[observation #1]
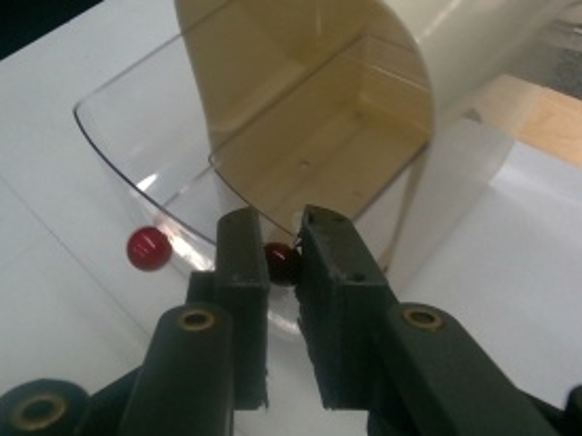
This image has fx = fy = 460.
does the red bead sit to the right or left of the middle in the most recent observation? left
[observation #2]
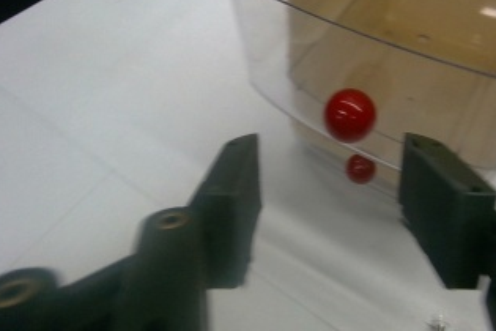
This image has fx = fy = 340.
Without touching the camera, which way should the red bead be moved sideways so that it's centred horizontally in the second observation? left
